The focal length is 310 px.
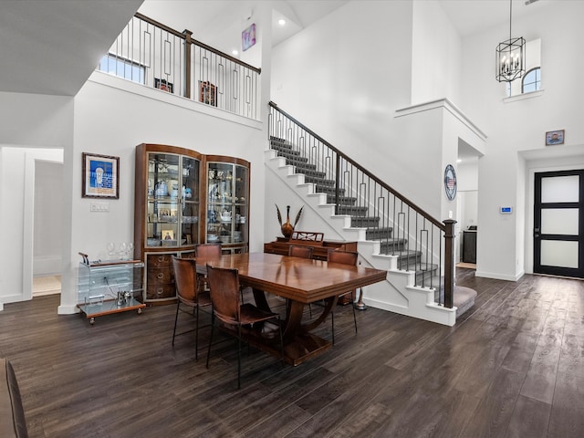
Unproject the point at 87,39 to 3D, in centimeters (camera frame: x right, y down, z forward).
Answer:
(-167, -146, 250)

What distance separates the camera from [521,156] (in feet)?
22.6

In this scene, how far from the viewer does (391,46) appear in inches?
235

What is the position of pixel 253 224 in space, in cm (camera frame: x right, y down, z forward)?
(-75, 10, 590)

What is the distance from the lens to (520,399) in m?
2.24

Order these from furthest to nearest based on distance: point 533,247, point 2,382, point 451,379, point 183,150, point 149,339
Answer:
1. point 533,247
2. point 183,150
3. point 149,339
4. point 451,379
5. point 2,382

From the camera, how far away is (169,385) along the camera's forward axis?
2.30m

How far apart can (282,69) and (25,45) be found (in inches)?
266

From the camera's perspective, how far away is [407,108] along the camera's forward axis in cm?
560

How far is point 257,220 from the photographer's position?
5965 millimetres

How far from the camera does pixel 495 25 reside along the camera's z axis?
695cm

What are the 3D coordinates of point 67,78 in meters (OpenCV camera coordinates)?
(-2.40, -1.50, 3.27)

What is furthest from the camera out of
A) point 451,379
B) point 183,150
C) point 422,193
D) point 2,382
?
point 422,193

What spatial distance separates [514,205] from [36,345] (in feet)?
27.1

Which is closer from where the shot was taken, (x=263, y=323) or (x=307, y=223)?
(x=263, y=323)

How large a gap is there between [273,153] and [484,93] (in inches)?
205

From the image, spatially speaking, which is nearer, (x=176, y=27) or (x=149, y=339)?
(x=149, y=339)

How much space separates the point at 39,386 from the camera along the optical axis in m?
2.26

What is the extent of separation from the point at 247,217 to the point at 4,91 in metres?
3.50

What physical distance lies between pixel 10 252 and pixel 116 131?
223 cm

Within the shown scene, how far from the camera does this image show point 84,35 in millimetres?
2432

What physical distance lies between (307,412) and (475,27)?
28.5ft

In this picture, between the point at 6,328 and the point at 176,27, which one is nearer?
the point at 6,328
